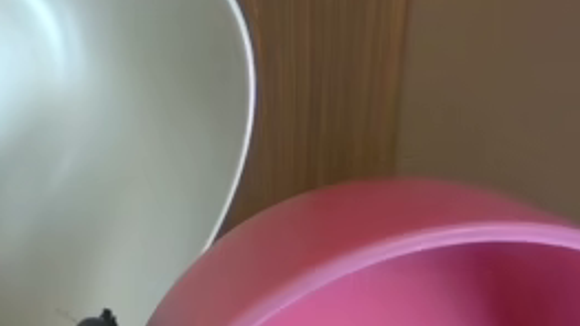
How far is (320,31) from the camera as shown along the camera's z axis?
43.8cm

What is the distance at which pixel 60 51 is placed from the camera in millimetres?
224

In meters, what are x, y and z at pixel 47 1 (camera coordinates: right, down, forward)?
(-0.073, -0.049, 0.206)

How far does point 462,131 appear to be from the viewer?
0.559 m

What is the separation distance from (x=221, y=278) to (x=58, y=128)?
179 millimetres

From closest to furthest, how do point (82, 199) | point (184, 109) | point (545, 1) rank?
point (184, 109), point (82, 199), point (545, 1)

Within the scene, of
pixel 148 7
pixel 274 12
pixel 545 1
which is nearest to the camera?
pixel 148 7

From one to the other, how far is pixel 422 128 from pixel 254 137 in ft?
0.623

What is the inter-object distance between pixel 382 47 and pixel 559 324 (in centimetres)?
41.3

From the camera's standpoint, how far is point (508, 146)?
53.8 cm

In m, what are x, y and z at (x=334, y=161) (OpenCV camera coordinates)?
(0.029, -0.002, 0.539)

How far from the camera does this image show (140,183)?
0.245 metres

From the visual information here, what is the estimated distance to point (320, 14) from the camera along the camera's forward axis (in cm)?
42.8

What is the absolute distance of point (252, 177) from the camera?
0.460 metres

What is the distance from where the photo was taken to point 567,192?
53.2cm

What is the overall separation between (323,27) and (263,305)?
1.233ft

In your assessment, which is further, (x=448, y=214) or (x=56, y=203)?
(x=56, y=203)

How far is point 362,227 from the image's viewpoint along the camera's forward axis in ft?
0.258

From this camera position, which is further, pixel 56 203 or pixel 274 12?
pixel 274 12

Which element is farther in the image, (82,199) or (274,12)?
(274,12)

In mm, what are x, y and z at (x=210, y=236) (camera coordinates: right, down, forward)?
(-27, 24, 239)

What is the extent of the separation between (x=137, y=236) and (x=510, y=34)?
1.027ft

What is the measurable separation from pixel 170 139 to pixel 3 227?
0.235 feet
